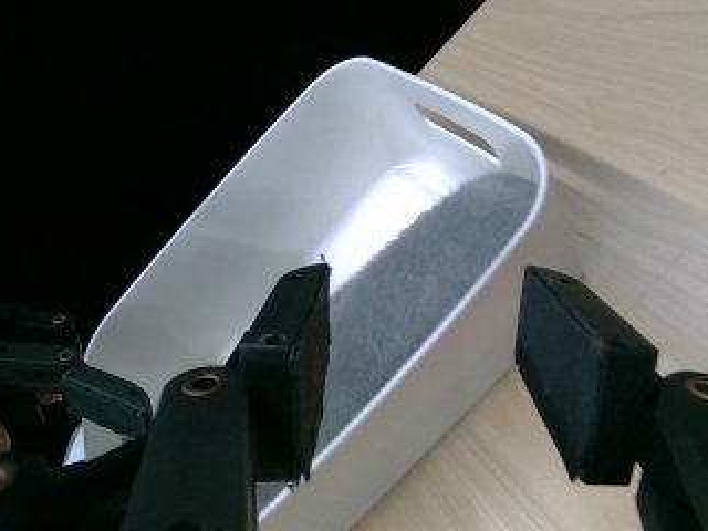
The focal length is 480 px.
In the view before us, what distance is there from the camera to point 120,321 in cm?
33.3

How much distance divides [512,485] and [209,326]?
239mm

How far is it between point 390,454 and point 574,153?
0.208 m

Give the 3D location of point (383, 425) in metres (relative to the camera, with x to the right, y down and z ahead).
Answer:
(0.012, 0.065, 0.194)

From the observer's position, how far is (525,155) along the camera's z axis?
20.7cm

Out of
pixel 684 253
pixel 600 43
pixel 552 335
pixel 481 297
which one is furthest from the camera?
pixel 600 43

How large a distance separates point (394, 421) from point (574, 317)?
0.443ft

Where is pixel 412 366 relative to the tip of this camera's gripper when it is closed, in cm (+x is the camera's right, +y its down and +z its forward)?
(0.7, 3.1, 6.6)

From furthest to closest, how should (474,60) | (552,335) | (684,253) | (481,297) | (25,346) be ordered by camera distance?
(474,60) > (684,253) > (25,346) > (481,297) > (552,335)

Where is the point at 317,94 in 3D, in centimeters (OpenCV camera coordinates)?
(-2.3, -11.1, 31.2)

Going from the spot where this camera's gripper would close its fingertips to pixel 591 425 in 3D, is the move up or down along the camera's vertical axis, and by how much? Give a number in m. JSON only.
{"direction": "down", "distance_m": 0.018}

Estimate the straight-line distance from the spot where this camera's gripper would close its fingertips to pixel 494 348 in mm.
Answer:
121

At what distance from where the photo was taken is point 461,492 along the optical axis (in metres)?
0.239

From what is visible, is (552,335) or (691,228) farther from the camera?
(691,228)

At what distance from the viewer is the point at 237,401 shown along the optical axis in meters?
0.065

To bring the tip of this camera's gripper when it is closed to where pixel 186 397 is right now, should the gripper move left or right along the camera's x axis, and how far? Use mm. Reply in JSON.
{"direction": "left", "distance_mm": 37}

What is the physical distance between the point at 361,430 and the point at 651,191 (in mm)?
199

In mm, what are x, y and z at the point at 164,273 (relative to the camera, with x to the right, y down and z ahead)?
(-128, 5, 333)

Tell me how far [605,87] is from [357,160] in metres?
0.171

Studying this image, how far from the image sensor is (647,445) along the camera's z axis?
0.066m

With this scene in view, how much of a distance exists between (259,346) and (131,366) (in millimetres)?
317

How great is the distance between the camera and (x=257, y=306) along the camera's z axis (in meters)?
0.379

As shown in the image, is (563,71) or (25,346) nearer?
(25,346)

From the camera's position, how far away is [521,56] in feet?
1.162

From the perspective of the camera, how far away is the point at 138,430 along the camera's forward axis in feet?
0.629

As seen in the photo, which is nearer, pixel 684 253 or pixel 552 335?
pixel 552 335

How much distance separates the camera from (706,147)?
243 mm
